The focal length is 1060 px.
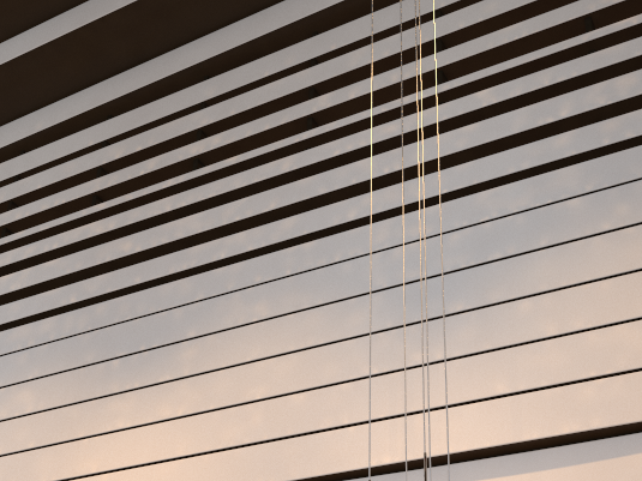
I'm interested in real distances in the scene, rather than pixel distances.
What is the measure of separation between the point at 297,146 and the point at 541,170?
115 centimetres

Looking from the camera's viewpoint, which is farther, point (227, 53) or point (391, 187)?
point (227, 53)

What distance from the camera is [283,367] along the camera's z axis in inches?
156

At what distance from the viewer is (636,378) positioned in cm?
333

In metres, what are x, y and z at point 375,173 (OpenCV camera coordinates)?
(0.21, -0.26, 4.32)

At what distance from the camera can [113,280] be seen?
4.69 m

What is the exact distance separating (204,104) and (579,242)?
2.21m

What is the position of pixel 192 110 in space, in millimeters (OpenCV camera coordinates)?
(-634, -630, 5320)

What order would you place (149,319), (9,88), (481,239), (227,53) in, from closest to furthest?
(481,239) < (149,319) < (227,53) < (9,88)

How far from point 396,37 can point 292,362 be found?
1.63m

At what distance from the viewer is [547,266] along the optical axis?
3707 mm

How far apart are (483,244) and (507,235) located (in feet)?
0.28

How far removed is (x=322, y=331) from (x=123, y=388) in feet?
2.99

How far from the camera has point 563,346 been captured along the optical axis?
3.50 meters

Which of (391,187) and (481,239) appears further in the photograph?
(391,187)

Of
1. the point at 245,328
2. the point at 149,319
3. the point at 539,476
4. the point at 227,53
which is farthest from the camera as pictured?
the point at 227,53

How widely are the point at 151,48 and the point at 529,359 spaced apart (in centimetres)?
284

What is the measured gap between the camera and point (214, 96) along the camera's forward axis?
524 centimetres

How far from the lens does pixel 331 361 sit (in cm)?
388

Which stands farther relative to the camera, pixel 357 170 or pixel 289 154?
pixel 289 154

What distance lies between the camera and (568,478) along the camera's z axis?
10.8 ft

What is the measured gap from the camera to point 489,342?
3634 mm

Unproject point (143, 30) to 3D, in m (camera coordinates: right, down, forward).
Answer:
(-0.88, -1.03, 5.40)
